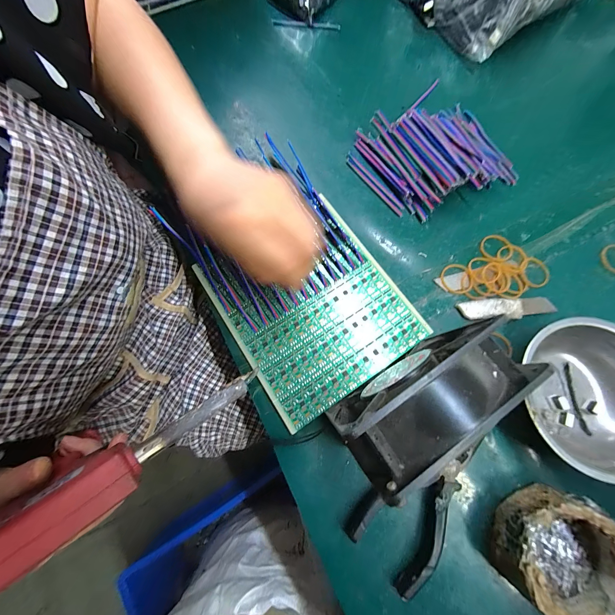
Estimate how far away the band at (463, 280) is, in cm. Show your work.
Edge pixels: (439, 278), (471, 278)
Actual size ~ 3.5 cm
Apparent size = 471 - 439 = 32 px
Focal length ~ 260 px
Distance = focal length * actual size / apparent size = 260 * 3.5 / 32 = 28.4 cm
